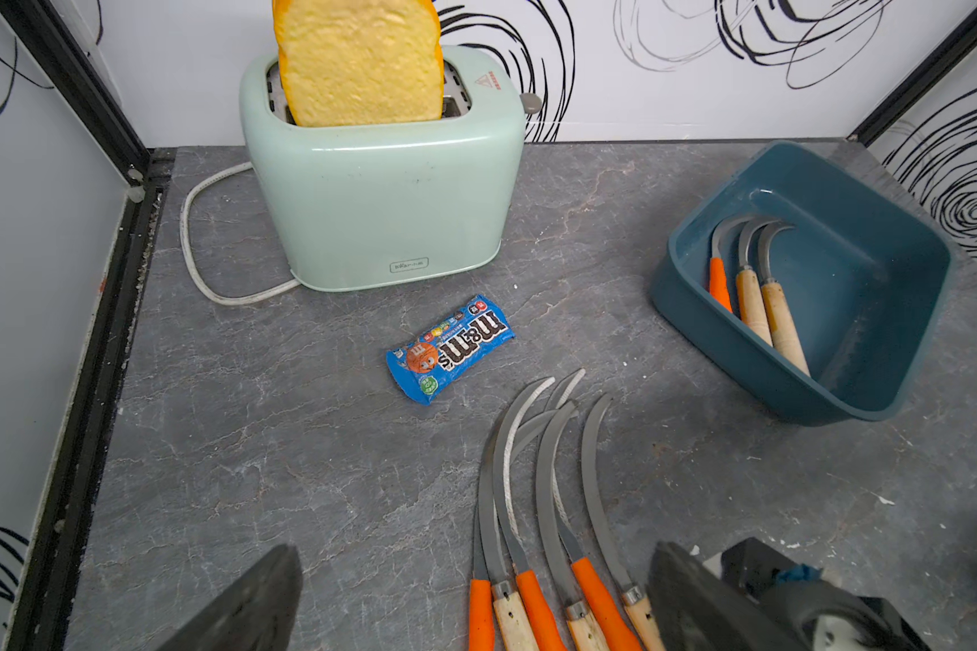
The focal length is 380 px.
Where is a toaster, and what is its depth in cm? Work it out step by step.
Pixel: (388, 201)
Opposite edges: (257, 175), (518, 162)
Apparent span = √((518 − 257)² + (175 − 162)²) = 261 px
True span ≈ 20.6 cm
Depth = focal length × true span ÷ apparent span = 380 × 20.6 ÷ 261 = 30.0 cm
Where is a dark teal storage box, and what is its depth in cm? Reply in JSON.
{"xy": [863, 264], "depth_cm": 51.9}
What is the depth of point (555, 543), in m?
0.31
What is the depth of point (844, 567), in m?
0.34
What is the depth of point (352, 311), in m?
0.39
